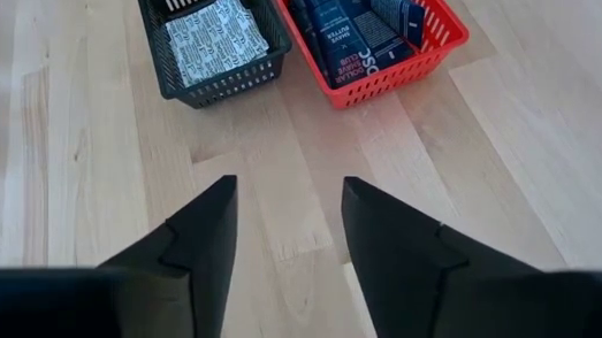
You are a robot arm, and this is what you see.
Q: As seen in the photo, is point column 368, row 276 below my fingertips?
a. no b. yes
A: b
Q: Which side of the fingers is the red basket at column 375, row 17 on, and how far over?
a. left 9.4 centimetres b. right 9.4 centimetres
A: b
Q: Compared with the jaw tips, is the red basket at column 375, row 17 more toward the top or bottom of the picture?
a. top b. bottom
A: a
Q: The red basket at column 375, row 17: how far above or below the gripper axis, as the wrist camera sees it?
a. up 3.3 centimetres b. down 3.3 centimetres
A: a
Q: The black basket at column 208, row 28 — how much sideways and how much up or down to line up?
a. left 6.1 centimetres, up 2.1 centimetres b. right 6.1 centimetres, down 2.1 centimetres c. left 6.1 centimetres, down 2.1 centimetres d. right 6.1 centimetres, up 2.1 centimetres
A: a
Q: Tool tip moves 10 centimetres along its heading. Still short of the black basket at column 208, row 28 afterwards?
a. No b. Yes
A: b
